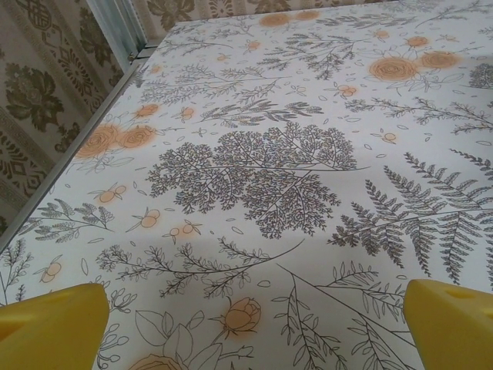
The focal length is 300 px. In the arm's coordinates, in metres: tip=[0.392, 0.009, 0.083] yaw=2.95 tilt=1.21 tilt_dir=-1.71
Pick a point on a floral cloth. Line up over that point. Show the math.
Floral cloth: pixel (290, 165)
Spot straight below the gripper: (275, 351)
Error right in the image ≈ 0.020 m
Error up in the image ≈ 0.120 m
Image right, in the arm's axes = (cos(yaw), sin(yaw)) = (cos(2.95), sin(2.95)) = (-0.982, 0.190)
Image up, in the arm's axes = (-sin(yaw), cos(yaw)) = (-0.190, -0.982)
Move = error right × image right + error up × image up = 0.020 × (-0.982, 0.190) + 0.120 × (-0.190, -0.982) = (-0.042, -0.114) m
Target = tip + move = (0.392, 0.009) + (-0.042, -0.114) = (0.350, -0.105) m
Distance to move = √((-0.042)² + (-0.114)²) = 0.121 m
Already lined up (within 0.02 m)? 0.121 ≥ 0.02, so no
